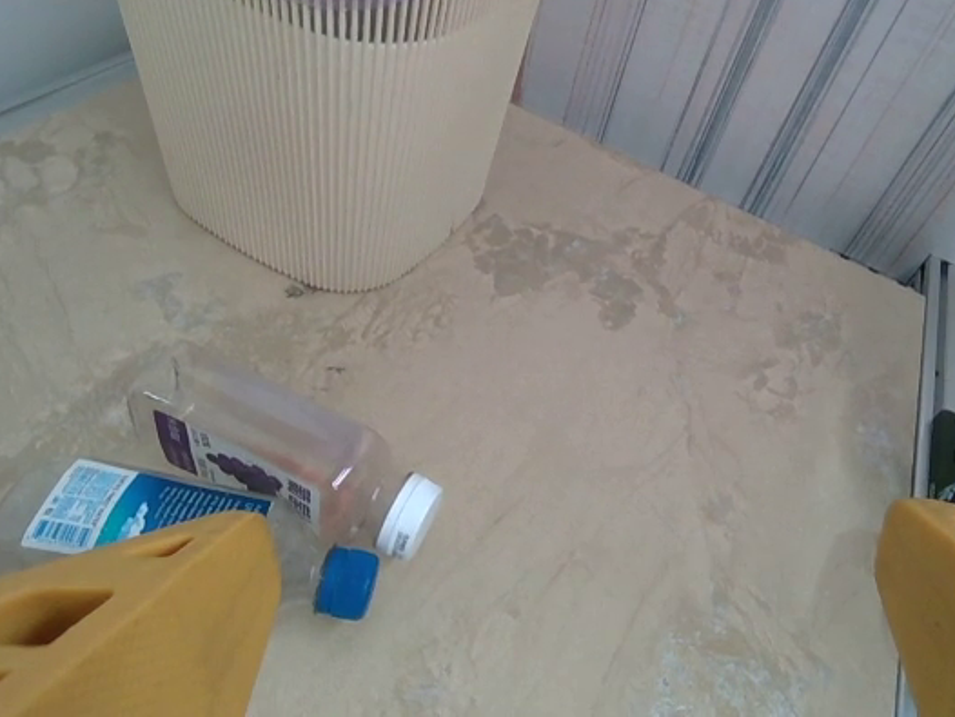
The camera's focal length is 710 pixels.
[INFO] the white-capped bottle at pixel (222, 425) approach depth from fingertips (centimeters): 20
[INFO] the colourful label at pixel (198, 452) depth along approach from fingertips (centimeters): 21
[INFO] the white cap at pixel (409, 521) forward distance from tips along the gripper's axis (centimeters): 18
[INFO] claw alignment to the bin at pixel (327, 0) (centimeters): 11 left; 4 up
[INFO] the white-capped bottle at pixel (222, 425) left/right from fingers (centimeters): 17 left
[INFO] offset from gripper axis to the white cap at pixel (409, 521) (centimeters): 8 left; 18 down
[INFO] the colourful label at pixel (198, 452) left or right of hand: left
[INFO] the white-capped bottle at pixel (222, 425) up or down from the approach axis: down
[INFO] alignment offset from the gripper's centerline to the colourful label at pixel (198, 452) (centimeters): 19 left; 16 down
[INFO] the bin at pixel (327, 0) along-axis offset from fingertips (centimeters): 28
